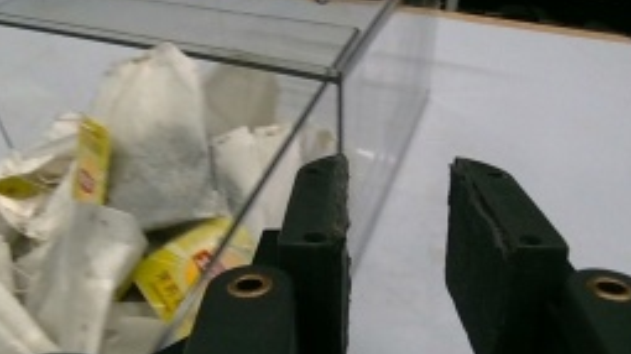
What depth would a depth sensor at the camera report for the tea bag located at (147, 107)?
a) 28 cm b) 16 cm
b)

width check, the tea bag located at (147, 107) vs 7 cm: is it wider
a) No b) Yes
a)

